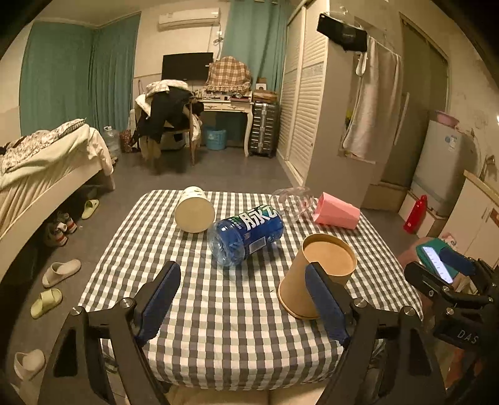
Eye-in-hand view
Which way, left or right, would the brown paper cup at pixel (336, 258) travel in the picture if someone kicked it straight at the blue-labelled bottle at pixel (236, 236)? Answer in JSON.

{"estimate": "left"}

For someone standing behind the camera and facing the same way, is the blue-labelled bottle at pixel (236, 236) to their right or left of the brown paper cup at pixel (336, 258)? Answer in JSON.

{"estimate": "left"}

